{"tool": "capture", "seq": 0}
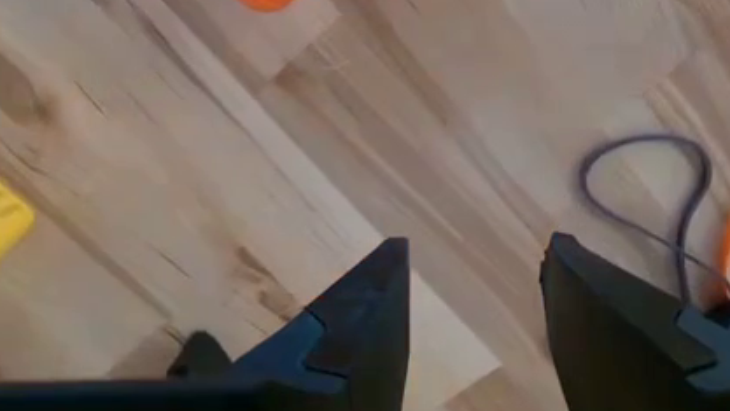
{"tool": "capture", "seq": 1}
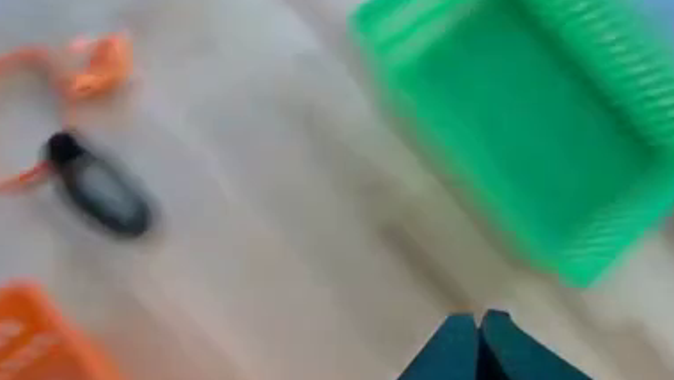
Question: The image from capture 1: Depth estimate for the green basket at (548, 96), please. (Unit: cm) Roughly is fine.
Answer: 30

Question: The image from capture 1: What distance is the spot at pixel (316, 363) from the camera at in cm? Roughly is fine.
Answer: 26

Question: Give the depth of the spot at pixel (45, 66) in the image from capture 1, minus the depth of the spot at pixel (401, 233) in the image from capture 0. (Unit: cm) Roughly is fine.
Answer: 8

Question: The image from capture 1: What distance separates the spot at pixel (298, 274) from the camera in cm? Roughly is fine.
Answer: 28

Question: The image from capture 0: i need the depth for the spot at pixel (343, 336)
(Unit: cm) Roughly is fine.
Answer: 7

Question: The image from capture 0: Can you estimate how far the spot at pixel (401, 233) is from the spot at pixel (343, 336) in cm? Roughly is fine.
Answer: 15

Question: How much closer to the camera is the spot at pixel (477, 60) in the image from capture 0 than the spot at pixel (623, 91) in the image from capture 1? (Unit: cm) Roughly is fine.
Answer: 9

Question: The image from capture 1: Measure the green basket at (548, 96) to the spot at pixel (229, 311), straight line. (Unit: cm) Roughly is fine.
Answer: 19

